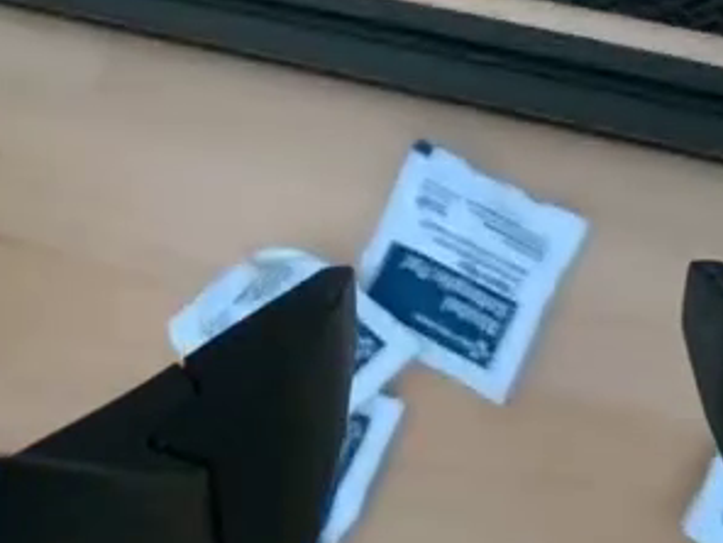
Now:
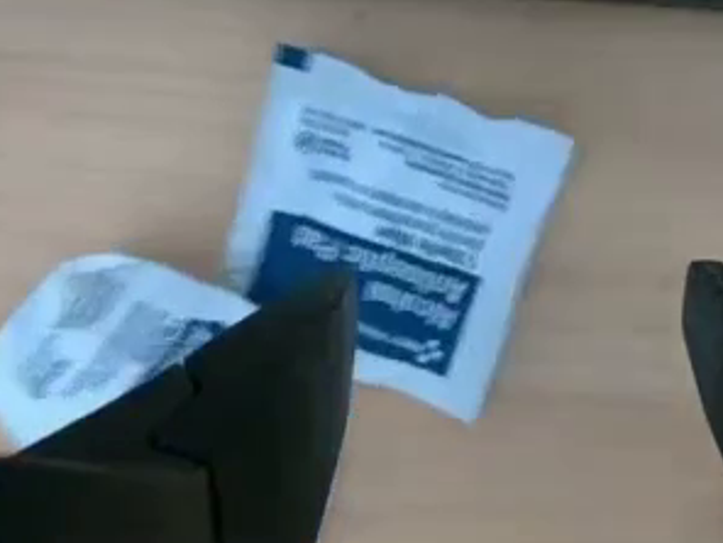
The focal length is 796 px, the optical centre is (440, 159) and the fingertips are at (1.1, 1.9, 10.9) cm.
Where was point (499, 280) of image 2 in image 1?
[529, 307]
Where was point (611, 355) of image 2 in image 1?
[603, 371]
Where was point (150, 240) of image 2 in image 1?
[312, 249]
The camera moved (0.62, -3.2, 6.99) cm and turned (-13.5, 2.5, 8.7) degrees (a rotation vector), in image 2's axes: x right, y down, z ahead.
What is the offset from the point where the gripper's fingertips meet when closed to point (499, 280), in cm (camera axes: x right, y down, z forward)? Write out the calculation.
Same point in image 1: (529, 307)
Lens distortion: small
Corrected for the turn = (529, 307) rotated by (13.5, -2.5, -8.7) degrees = (500, 106)
Parallax in y = 106 - 280 = -174 px
Pixels from centre = 106 - 159 = -53 px
Depth = (focal length * move down - pixels from centre * move ahead) / parallax = (796 * (-3.2) - (-53) * 6.99) / (-174) = (-2547.2 - (-370.47)) / (-174) = -2176.73 / (-174) = 12.5 cm
Right of the camera = (x - centre x) * depth / focal length = (499 - 440) * 12.5 / 796 = 0.9 cm
Down from the camera = (y - centre y) * depth / focal length = (280 - 159) * 12.5 / 796 = 1.9 cm
From the fingertips = (right, down, depth) - fingertips = (0.9, 1.9, 12.5) - (1.1, 1.9, 10.9) = (-0.2, 0.0, 1.6) cm
Between the fingers? maybe
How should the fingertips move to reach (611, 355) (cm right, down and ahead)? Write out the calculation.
Same point in image 1: (603, 371)
Lens distortion: small
Corrected for the turn = (603, 371) rotated by (13.5, -2.5, -8.7) degrees = (578, 155)
Parallax in y = 155 - 355 = -200 px
Pixels from centre = 155 - 159 = -4 px
Depth = (focal length * move down - pixels from centre * move ahead) / parallax = (796 * (-3.2) - (-4) * 6.99) / (-200) = (-2547.2 - (-27.96)) / (-200) = -2519.24 / (-200) = 12.6 cm
Right of the camera = (x - centre x) * depth / focal length = (611 - 440) * 12.6 / 796 = 2.7 cm
Down from the camera = (y - centre y) * depth / focal length = (355 - 159) * 12.6 / 796 = 3.1 cm
From the fingertips = (right, down, depth) - fingertips = (2.7, 3.1, 12.6) - (1.1, 1.9, 10.9) = (1.6, 1.2, 1.7) cm
Between the fingers? maybe
